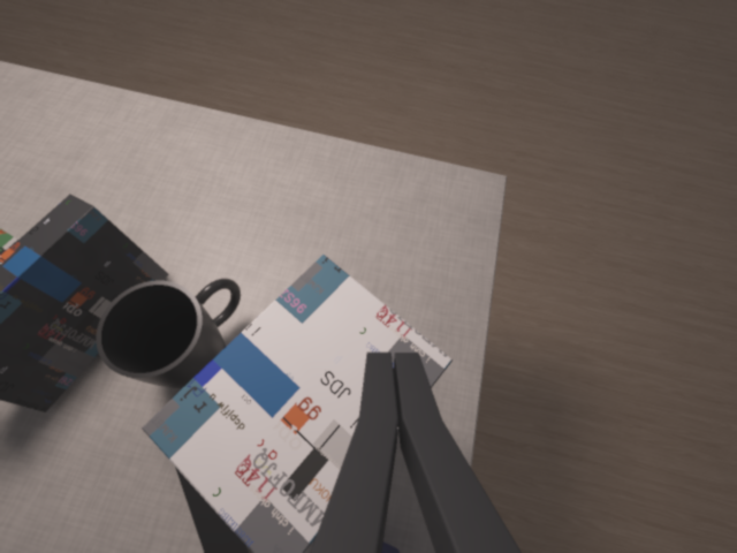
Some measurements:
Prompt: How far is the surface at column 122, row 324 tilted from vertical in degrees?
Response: 2

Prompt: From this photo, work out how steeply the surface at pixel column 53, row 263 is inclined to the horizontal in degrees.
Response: 76

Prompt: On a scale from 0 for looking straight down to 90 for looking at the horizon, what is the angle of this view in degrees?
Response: 24

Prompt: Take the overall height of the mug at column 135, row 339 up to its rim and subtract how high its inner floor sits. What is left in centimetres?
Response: 9.6

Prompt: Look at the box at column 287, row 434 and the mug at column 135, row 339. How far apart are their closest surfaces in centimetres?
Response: 5.9

